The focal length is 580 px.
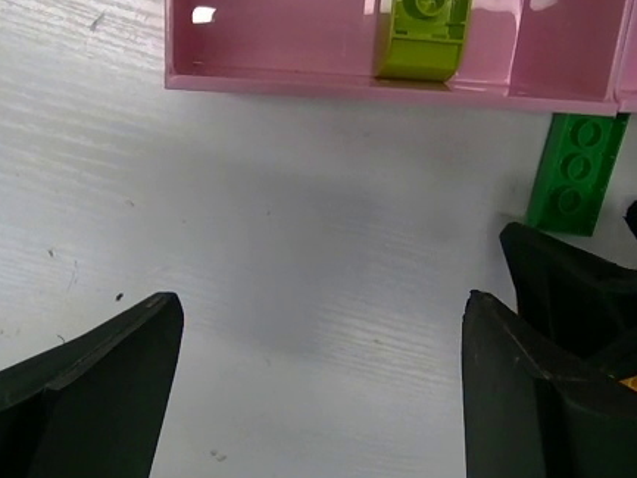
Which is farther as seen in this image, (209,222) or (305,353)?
(305,353)

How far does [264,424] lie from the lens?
29.5 centimetres

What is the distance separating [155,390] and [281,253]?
0.457 ft

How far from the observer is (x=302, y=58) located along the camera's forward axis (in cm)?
24.1

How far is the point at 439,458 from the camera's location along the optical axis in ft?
1.050

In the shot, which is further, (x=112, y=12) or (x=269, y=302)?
(x=269, y=302)

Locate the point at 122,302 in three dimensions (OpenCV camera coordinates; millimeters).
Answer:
(-89, 29, 263)

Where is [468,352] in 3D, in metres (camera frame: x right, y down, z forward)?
(0.034, 0.026, 0.130)

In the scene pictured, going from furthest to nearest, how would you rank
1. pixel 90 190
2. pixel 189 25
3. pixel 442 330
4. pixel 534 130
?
pixel 442 330 → pixel 534 130 → pixel 90 190 → pixel 189 25

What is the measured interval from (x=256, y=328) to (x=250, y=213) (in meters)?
0.057

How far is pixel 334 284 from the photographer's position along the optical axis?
27.8 centimetres

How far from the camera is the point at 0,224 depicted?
244mm

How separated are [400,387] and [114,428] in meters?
0.212

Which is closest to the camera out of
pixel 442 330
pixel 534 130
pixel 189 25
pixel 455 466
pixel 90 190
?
pixel 189 25

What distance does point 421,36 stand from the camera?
226 mm

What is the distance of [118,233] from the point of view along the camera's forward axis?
25.3 centimetres

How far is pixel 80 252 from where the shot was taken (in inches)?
9.98

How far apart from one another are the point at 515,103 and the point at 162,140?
0.142 metres

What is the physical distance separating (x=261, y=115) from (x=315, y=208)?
0.158ft

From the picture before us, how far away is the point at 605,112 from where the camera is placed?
19.5 centimetres

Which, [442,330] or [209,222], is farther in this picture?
[442,330]

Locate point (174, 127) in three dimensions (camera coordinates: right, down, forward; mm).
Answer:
(-61, -47, 244)
